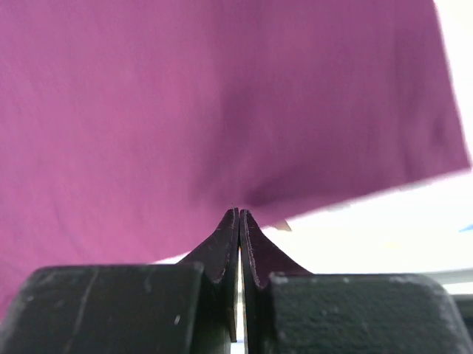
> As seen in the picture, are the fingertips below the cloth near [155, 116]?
Yes
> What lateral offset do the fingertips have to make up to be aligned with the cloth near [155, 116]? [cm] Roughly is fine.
left 4
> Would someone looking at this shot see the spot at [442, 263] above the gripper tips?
No
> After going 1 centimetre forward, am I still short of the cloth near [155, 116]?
Yes
